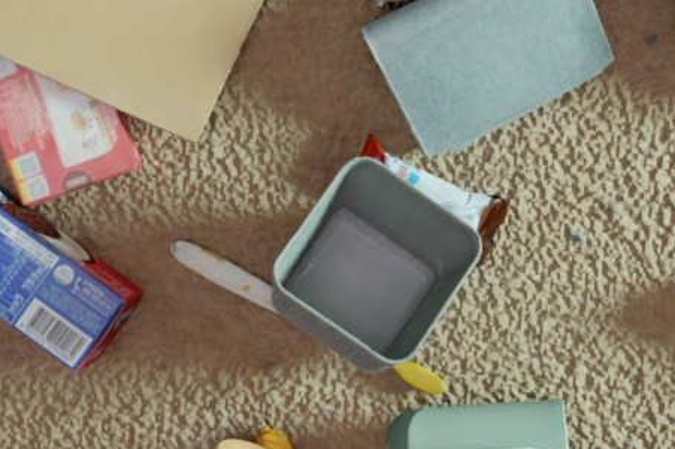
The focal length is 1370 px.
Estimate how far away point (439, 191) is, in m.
0.823
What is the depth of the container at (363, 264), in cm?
78.7
